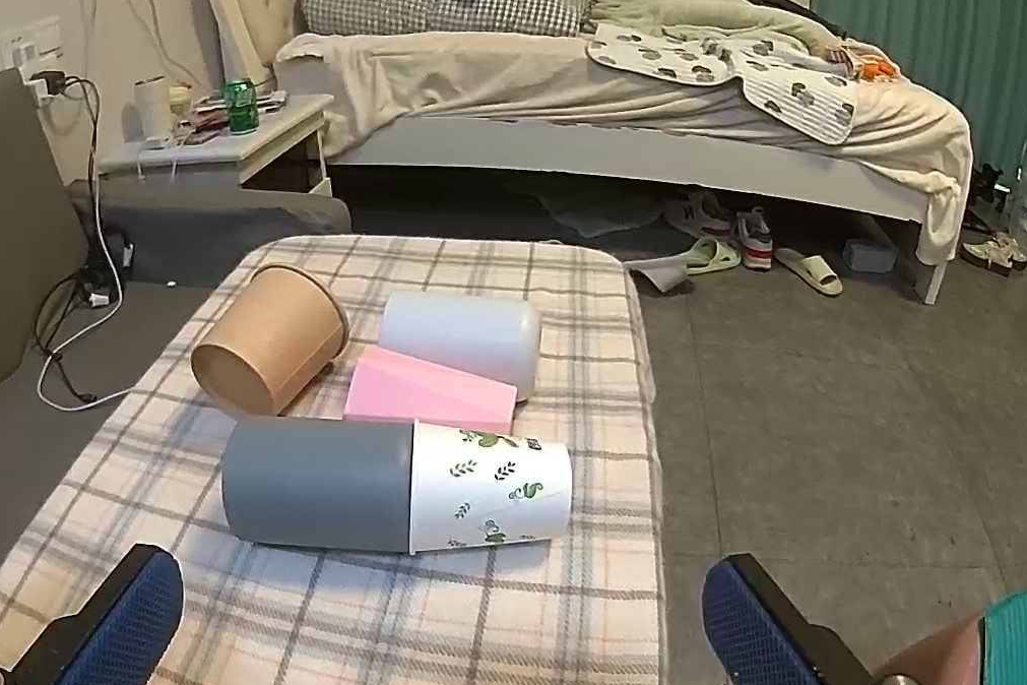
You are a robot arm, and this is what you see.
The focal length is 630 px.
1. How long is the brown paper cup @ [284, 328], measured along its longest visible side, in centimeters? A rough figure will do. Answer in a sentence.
The estimate for the length of the brown paper cup @ [284, 328] is 11 cm.
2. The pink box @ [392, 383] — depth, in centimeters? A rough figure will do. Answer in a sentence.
The image puts the pink box @ [392, 383] at a depth of 36 cm.
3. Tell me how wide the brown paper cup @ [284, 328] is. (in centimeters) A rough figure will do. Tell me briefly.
The brown paper cup @ [284, 328] has a width of 8 cm.
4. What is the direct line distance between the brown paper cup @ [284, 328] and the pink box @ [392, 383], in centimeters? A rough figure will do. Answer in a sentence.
From the brown paper cup @ [284, 328] to the pink box @ [392, 383] it is 10 cm.
